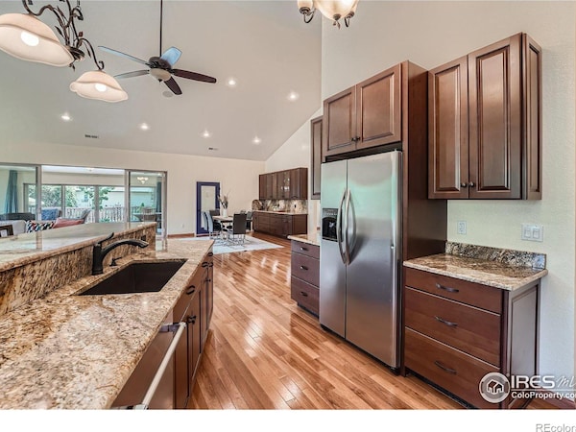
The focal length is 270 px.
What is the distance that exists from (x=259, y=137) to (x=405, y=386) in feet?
26.2

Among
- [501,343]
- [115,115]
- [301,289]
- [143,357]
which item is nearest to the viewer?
[143,357]

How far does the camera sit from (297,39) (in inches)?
201

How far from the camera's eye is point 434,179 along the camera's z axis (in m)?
2.03

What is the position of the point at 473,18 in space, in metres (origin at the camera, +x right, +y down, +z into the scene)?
(1.44, -1.53, 2.05)

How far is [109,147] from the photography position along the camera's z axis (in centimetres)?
788

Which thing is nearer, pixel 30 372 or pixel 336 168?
pixel 30 372

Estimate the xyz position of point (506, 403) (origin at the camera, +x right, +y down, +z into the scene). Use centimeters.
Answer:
(125, 107, 151)

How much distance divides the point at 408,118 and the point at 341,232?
1.02 metres

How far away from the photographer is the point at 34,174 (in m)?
7.21

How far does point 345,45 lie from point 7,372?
12.5ft

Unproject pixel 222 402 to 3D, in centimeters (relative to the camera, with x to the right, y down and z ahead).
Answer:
(-42, 119, 170)

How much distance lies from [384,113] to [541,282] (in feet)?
5.18

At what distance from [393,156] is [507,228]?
3.21 feet

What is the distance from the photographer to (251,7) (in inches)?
169

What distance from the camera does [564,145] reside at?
65.1 inches

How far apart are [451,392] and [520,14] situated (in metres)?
2.56

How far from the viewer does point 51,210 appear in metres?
8.58

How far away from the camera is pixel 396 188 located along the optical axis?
1.92 m

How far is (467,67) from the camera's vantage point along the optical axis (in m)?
1.84

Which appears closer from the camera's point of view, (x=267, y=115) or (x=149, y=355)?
(x=149, y=355)

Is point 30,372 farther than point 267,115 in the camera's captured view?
No

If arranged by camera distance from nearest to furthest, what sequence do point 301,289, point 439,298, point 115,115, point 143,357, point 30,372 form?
point 30,372 < point 143,357 < point 439,298 < point 301,289 < point 115,115
